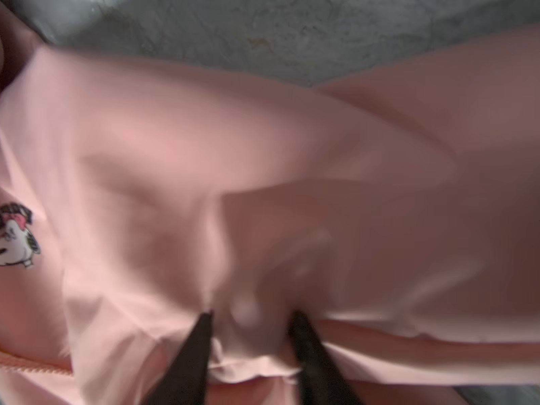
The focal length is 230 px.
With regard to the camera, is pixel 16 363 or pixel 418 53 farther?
pixel 16 363

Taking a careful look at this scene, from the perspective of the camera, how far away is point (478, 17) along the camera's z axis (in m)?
0.096

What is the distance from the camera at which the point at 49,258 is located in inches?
5.61

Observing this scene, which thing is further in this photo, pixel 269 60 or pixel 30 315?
pixel 30 315

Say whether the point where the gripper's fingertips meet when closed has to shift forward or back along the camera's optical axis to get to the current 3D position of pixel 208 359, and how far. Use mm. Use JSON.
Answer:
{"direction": "back", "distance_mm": 18}

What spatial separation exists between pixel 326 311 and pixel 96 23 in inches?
8.12

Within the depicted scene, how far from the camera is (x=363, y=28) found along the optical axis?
106 millimetres

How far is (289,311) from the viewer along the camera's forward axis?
0.334 ft

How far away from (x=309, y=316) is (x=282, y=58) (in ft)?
0.389

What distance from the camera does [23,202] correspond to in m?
0.132

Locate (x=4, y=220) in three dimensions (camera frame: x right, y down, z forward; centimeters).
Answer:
(-17.6, 1.2, 13.6)

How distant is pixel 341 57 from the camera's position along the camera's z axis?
110 mm

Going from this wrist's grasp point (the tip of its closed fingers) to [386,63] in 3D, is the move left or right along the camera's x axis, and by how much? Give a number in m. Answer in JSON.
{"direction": "right", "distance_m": 0.062}

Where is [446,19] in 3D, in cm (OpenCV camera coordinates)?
(7.3, -7.1, 9.9)

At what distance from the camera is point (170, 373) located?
2.47 inches

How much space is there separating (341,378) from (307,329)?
1.9 centimetres

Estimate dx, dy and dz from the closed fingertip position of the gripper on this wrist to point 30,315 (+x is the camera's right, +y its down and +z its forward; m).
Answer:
(-0.158, 0.026, 0.051)

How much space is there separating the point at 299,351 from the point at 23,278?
191 millimetres

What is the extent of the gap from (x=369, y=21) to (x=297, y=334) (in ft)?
0.421

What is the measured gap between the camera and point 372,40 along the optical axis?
106 mm

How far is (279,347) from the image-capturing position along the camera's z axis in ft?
0.307

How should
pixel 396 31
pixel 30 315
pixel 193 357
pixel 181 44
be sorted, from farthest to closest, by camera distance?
1. pixel 30 315
2. pixel 181 44
3. pixel 396 31
4. pixel 193 357

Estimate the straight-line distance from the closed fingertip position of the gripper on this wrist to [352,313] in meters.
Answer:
0.048

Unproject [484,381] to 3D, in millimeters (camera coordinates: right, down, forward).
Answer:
(96, 75, 112)

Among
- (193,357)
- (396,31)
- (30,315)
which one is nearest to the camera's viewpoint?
(193,357)

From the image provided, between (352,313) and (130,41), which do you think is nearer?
(352,313)
